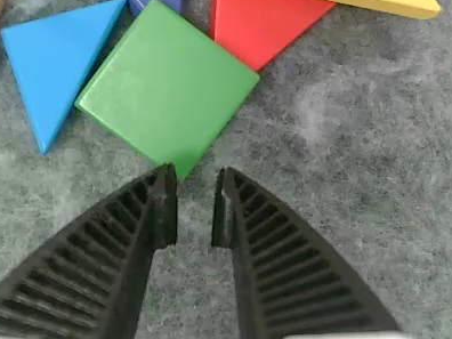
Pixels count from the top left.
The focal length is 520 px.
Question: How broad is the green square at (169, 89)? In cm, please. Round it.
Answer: 3 cm

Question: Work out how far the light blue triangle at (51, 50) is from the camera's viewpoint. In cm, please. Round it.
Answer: 13 cm

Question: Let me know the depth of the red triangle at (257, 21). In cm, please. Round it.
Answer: 15 cm

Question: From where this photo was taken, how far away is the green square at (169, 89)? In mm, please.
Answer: 133 mm

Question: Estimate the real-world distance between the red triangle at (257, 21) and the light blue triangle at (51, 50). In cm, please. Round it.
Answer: 6 cm

